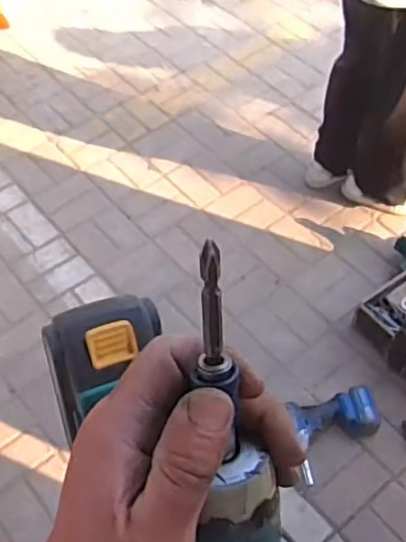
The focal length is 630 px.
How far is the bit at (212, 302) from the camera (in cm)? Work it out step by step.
Opposite edges: (208, 239), (213, 366)
Actual size ≈ 4.4 cm
Size in pixels = √((213 - 208)² + (366 - 239)²) = 127 px
Depth = focal length · actual size / size in pixels = 630 · 4.4 / 127 = 21.8 cm
